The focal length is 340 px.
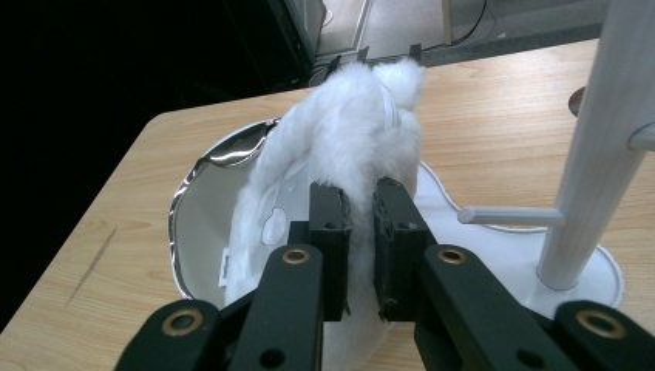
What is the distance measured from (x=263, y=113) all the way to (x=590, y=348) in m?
0.399

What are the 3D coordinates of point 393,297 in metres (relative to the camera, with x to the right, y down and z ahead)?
(0.016, 0.026, 0.078)

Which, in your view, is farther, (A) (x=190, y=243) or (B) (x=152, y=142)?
(B) (x=152, y=142)

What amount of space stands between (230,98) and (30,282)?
89.4cm

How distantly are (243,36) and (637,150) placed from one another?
50.63 inches

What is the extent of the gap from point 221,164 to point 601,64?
17.3cm

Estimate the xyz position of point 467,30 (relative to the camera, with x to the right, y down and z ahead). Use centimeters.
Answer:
(59.4, -65.5, 141.1)

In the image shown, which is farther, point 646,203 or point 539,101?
point 539,101

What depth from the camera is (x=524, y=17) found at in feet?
4.351

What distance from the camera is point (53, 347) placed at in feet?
1.007

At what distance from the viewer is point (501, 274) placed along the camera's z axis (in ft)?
0.658

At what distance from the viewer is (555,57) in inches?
12.08

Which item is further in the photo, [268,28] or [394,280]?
[268,28]

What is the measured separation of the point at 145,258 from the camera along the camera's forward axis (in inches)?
13.10

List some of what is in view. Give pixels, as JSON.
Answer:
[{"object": "fluffy white fur toy", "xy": [348, 146]}]

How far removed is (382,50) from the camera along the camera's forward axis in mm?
1525

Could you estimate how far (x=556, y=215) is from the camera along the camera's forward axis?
0.137 metres

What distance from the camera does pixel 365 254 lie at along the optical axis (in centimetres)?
8.8
